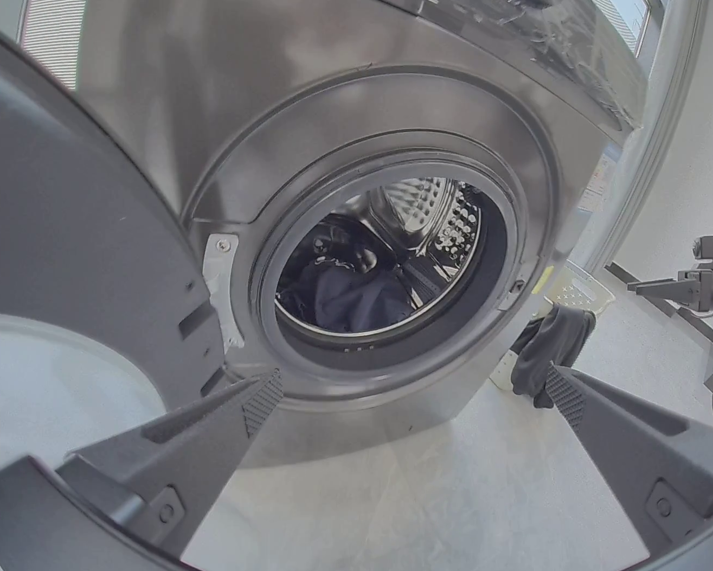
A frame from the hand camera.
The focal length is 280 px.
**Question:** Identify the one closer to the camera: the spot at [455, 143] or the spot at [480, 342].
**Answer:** spot at [455, 143]

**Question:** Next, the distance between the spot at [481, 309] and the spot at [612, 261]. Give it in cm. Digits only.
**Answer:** 227.3

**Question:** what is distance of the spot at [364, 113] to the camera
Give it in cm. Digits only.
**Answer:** 17.6

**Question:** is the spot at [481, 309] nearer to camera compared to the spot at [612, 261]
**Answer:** Yes

